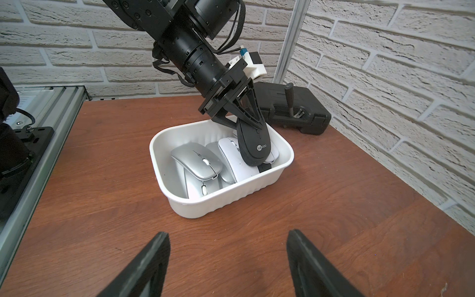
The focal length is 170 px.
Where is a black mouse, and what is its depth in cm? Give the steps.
Location: (253, 138)
Edges: (251, 126), (258, 165)
Span in pixels = √((258 − 251)² + (165 − 126)²) = 40 px
Actual span ≈ 6.7 cm
Depth = focal length × actual span ÷ span in pixels = 170 × 6.7 ÷ 40 = 28.5 cm
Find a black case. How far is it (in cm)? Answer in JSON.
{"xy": [312, 124], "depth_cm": 46.0}
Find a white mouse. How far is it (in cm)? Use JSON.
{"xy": [243, 171], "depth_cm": 30.2}
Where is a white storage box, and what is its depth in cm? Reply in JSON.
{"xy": [203, 132], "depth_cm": 34.9}
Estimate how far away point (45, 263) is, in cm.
20.1
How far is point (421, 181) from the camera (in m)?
0.383
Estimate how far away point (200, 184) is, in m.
0.290
